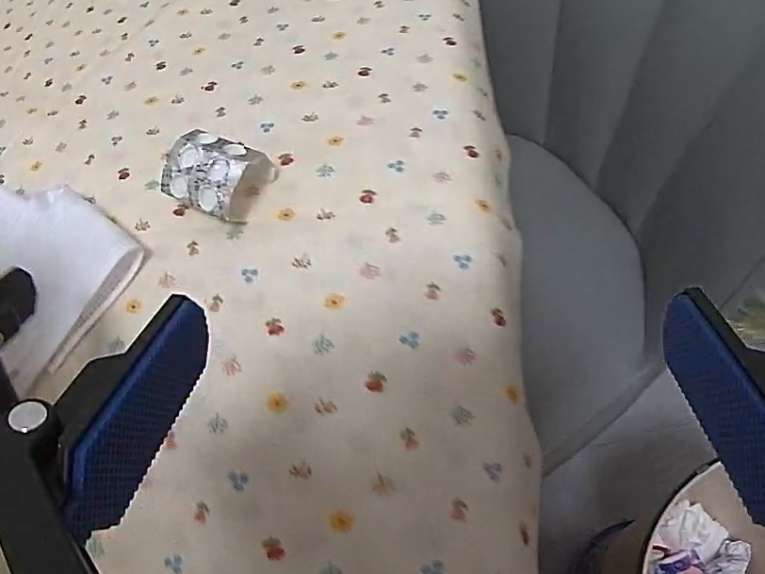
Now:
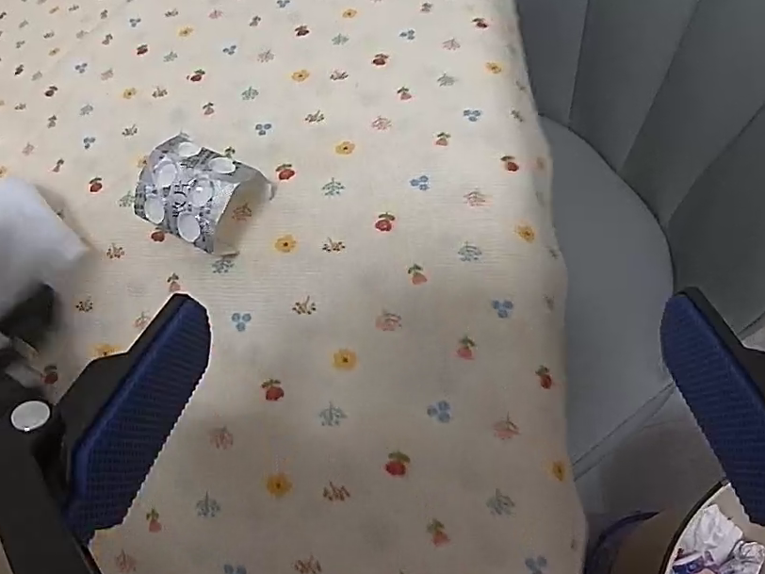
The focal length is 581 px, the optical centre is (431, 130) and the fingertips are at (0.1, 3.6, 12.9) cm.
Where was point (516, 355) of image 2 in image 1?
[476, 299]
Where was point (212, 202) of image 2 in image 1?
[228, 177]
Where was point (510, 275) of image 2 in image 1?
[469, 236]
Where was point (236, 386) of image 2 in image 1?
[245, 326]
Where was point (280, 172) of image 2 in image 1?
[281, 159]
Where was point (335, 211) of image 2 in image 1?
[327, 188]
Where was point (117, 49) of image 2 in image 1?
[138, 65]
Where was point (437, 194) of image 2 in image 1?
[410, 174]
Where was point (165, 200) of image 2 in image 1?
[188, 177]
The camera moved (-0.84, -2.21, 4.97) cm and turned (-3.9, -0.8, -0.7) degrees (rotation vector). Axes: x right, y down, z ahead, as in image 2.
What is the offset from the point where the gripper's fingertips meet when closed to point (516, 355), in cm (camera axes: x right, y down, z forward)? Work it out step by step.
In image 1: (476, 299)
Lens distortion: too large to triangulate
Depth by eye ≈ 18.0 cm
Right of the camera ≈ 2.8 cm
Down from the camera ≈ 7.4 cm
From the fingertips = (right, down, depth) - fingertips = (2.8, 7.4, 18.0) - (0.1, 3.6, 12.9) = (2.7, 3.8, 5.1) cm
Would closing now pinch that exact spot? no
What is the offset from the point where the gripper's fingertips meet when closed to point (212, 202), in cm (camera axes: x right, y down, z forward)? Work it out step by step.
In image 1: (228, 177)
Lens distortion: small
Without the rotation = (228, 177) rotated by (3.9, 0.8, 0.7) degrees = (237, 135)
Shift in y = 135 - 202 = -67 px
Pixels from centre = 135 - 130 = 5 px
Depth = (focal length * move down - pixels from centre * move ahead) / shift = (581 * (-2.21) - 5 * 4.97) / (-67) = (-1284.01 - 24.85) / (-67) = -1308.86 / (-67) = 19.5 cm
Right of the camera ≈ -7.7 cm
Down from the camera ≈ 2.6 cm
From the fingertips = (right, down, depth) - fingertips = (-7.7, 2.6, 19.5) - (0.1, 3.6, 12.9) = (-7.8, -1.0, 6.6) cm
Would closing now pinch that exact spot? no
